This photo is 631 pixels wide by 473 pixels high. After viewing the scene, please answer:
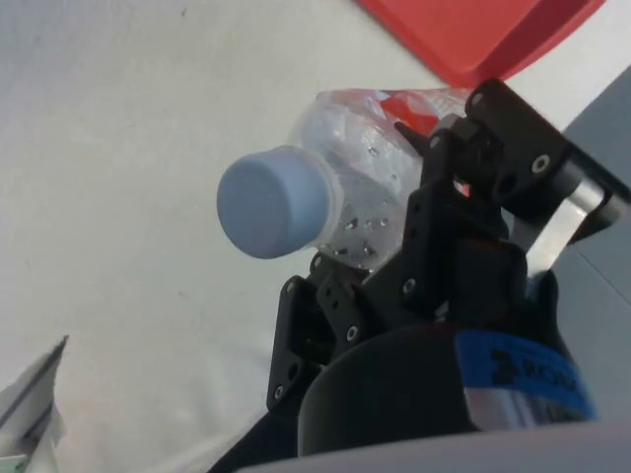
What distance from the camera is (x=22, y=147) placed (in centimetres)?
36.1

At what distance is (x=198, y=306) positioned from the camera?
1.952ft

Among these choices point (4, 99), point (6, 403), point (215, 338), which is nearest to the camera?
point (4, 99)

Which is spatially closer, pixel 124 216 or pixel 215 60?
pixel 215 60

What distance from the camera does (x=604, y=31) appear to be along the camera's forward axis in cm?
61.2

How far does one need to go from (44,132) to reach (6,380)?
266 millimetres

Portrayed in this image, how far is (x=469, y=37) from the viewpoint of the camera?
1.631ft

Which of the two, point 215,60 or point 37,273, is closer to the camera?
point 215,60

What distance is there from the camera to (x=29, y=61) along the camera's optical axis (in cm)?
32.5

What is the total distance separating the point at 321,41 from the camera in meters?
0.42

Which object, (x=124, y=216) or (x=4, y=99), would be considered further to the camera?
(x=124, y=216)

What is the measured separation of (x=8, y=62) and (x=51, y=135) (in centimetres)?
5.6

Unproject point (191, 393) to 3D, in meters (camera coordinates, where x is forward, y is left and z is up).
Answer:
(0.730, 0.152, -0.178)

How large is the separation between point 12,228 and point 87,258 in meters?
0.07

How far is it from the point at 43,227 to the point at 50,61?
130 millimetres

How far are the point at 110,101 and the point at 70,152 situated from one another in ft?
0.14

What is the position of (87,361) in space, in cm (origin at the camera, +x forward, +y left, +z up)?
(56.3, 21.4, -10.6)

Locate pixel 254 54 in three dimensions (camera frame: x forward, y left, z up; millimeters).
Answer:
(400, 42, 128)

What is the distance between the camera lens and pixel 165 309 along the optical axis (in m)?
0.57

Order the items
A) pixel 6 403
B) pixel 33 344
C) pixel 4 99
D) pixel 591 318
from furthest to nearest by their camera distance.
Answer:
pixel 591 318
pixel 6 403
pixel 33 344
pixel 4 99

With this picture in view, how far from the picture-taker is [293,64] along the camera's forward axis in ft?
1.39

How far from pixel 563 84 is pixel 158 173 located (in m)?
0.45

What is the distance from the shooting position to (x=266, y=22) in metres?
0.39
